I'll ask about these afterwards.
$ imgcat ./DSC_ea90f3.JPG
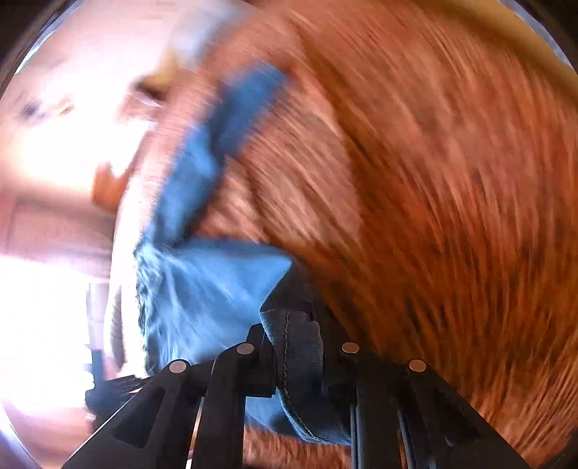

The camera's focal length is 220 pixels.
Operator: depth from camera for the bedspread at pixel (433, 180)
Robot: 12.3 cm
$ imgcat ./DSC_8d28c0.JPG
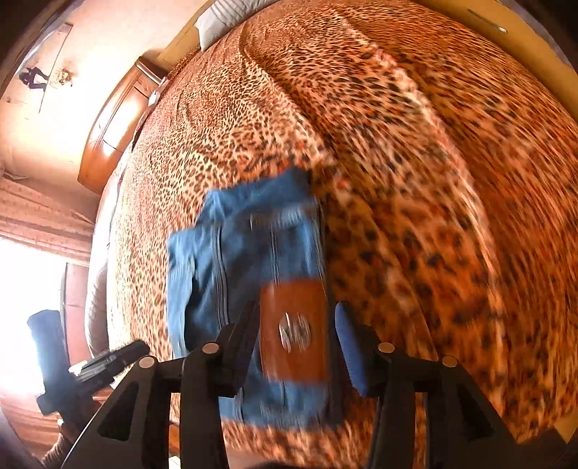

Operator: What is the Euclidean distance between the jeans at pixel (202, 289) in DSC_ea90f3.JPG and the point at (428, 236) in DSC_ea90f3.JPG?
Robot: 24.5 cm
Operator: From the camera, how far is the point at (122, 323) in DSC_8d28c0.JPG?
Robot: 43.9 cm
